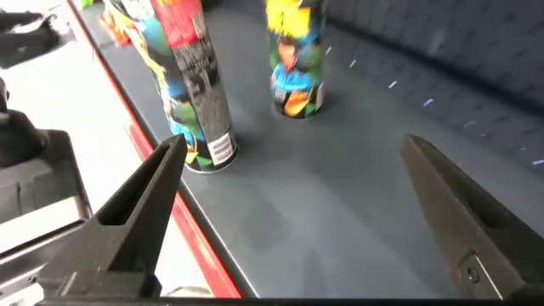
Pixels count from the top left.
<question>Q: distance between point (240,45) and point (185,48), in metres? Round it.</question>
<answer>~0.30 m</answer>
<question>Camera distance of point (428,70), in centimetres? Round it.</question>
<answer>It's 32 cm away.</answer>
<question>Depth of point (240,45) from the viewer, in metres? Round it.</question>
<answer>Approximately 0.48 m.</answer>
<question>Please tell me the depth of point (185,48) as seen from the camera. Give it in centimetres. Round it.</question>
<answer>Looks like 20 cm.</answer>
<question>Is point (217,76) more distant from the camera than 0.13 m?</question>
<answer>Yes.</answer>
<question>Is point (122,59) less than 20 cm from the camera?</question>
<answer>No.</answer>
